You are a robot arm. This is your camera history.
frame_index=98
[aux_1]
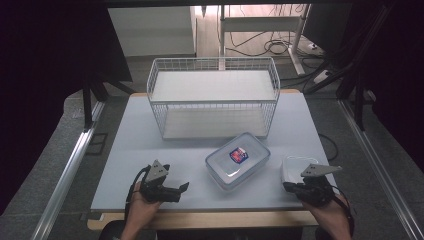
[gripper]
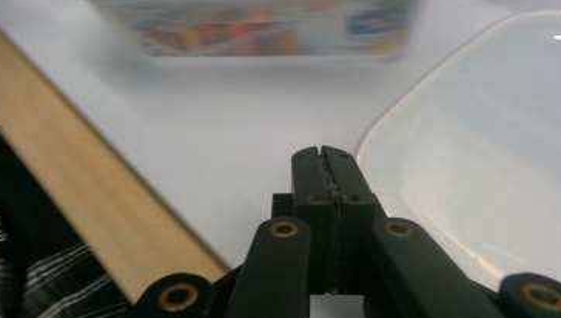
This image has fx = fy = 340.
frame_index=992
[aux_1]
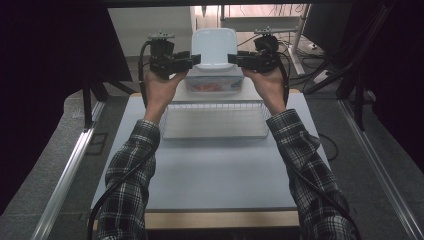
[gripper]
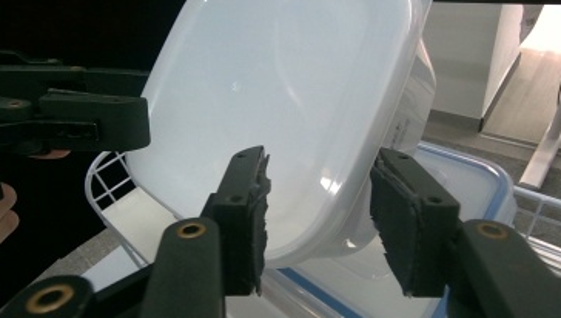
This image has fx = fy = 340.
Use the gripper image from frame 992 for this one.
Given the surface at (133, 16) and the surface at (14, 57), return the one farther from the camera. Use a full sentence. Looking at the surface at (133, 16) and the surface at (14, 57), the one further back is the surface at (133, 16).
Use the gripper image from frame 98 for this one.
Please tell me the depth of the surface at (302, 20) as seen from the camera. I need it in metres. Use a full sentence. Looking through the camera, the surface at (302, 20) is about 0.174m away.
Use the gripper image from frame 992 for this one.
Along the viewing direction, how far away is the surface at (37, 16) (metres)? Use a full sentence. Measured from the camera, the surface at (37, 16) is 0.893m away.
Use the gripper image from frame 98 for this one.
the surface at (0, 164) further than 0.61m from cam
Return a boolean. false
